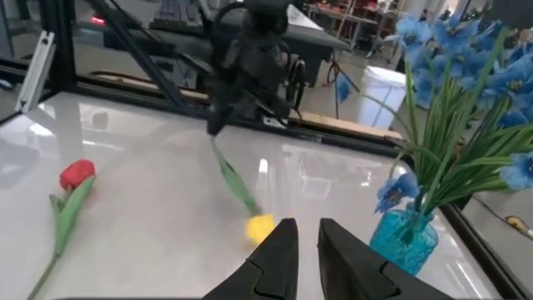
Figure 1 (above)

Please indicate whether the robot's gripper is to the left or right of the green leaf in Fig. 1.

Right

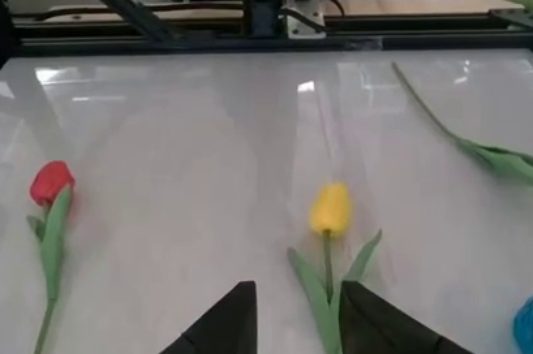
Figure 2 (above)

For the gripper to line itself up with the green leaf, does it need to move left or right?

Right

